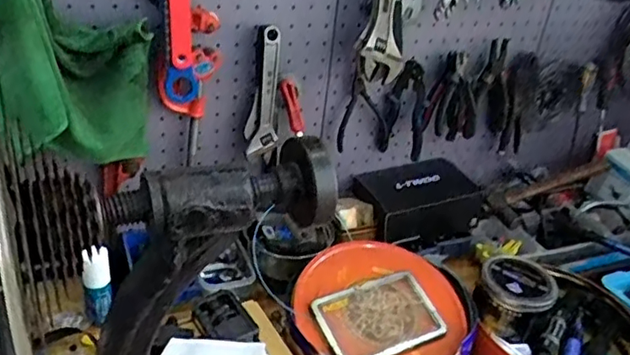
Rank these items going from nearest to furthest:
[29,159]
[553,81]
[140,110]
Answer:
[29,159] < [140,110] < [553,81]

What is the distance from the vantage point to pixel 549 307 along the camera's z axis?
94.5cm

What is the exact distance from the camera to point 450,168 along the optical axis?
3.675ft

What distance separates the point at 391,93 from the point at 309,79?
6.16 inches

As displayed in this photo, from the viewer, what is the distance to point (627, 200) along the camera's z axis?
128.4 cm

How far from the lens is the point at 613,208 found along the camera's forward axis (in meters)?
1.29

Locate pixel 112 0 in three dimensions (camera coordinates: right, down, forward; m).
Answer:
(-0.284, -0.248, 0.813)

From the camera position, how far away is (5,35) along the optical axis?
72.5 centimetres

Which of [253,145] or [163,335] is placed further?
[253,145]

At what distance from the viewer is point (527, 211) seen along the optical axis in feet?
4.00

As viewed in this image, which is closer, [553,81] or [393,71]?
[393,71]

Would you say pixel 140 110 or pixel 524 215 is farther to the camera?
pixel 524 215

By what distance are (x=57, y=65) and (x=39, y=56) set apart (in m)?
0.03

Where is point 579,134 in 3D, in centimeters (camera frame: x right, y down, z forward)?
(58.7, -9.5, 128.6)

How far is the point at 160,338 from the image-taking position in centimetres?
83.8

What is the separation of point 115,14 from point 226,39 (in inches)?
6.69

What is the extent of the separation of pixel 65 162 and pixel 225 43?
29.9 centimetres

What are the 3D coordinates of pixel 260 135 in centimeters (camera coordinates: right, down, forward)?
(-9.1, -7.0, 97.4)

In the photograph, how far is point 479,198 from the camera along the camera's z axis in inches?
44.87

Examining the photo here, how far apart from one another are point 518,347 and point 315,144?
0.75 metres

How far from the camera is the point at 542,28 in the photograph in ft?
3.49

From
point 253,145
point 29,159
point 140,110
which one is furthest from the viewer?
point 253,145

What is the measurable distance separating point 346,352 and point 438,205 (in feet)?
1.25
